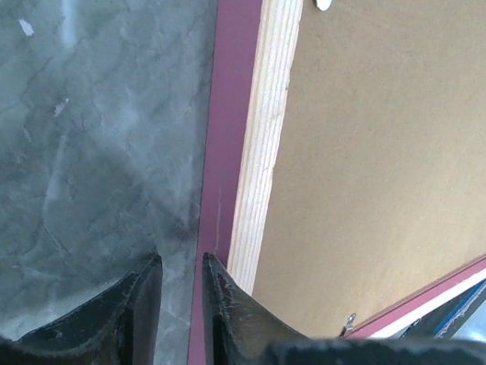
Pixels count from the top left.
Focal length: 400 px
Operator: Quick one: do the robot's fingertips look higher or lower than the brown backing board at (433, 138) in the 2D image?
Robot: The robot's fingertips are lower in the 2D image.
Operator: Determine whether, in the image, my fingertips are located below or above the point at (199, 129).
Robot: In the image, the fingertips are below the point at (199, 129).
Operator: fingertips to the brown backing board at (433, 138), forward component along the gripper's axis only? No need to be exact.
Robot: Looks like 8cm.
